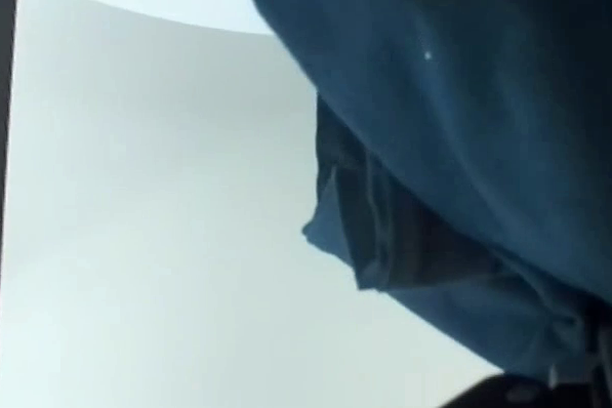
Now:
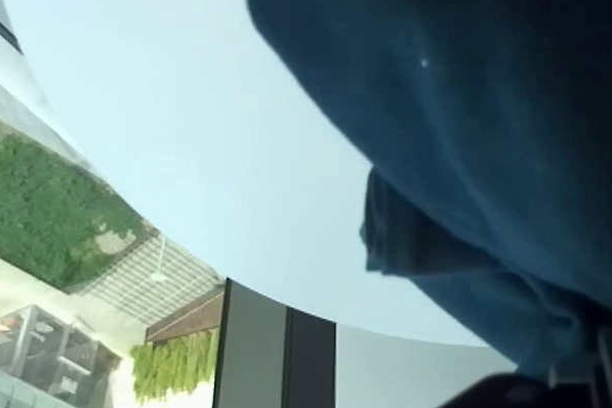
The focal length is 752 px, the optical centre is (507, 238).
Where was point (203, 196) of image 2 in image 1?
out of view
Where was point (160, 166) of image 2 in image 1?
out of view
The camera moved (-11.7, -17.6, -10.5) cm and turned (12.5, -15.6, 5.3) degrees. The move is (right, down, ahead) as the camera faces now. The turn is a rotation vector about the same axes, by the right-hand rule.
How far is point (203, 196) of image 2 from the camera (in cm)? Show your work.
Same point in image 1: out of view, so can't triangulate
Depth ≈ 73.7 cm
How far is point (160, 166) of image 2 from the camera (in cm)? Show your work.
Same point in image 1: out of view, so can't triangulate
Depth ≈ 69.7 cm
